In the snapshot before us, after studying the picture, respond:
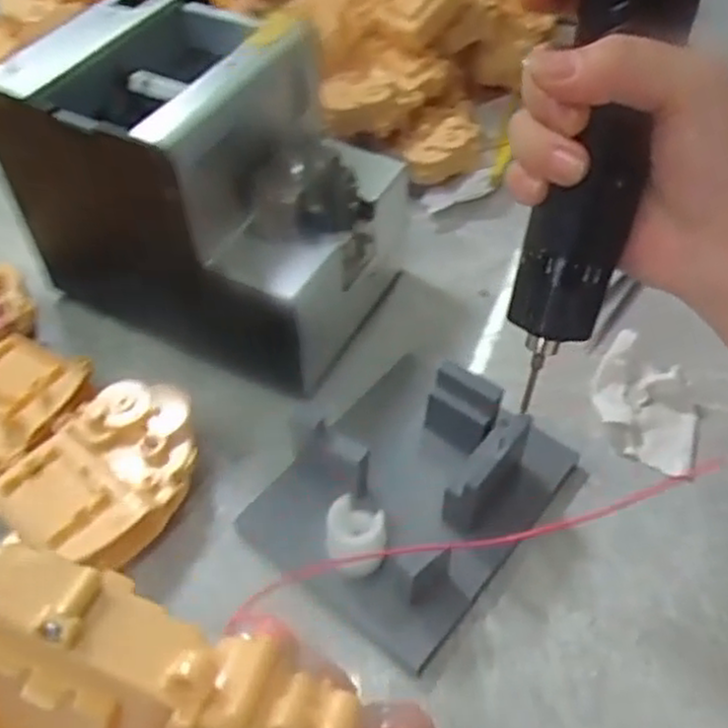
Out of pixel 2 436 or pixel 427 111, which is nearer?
pixel 2 436

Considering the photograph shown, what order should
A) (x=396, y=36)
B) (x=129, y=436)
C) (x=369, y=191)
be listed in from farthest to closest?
1. (x=396, y=36)
2. (x=369, y=191)
3. (x=129, y=436)

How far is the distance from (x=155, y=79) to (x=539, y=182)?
21.8 centimetres

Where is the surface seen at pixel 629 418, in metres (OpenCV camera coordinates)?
(0.141, 0.029, 0.401)

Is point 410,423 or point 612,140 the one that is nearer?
point 612,140

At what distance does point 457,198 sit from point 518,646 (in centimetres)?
29.1

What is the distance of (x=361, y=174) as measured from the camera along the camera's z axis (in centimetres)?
39.7

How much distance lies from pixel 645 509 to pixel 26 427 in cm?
30.4

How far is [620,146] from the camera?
25.1 centimetres

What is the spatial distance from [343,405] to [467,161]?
0.21 meters

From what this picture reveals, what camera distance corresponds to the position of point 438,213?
0.50 m

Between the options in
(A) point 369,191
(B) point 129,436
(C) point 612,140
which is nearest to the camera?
(C) point 612,140

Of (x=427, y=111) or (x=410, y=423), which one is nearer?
(x=410, y=423)

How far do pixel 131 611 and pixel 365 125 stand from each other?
1.294 feet

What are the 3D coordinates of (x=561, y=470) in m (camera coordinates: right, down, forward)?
(0.098, 0.053, 0.375)

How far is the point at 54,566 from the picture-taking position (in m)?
0.16

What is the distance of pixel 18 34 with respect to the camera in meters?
0.59

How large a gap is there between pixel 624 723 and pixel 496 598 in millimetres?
70

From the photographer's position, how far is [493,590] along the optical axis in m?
0.34

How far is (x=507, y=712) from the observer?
1.003 feet

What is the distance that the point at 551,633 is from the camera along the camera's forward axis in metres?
0.33

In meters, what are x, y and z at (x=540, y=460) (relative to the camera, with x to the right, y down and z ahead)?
(0.088, 0.048, 0.375)

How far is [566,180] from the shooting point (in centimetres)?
25.3
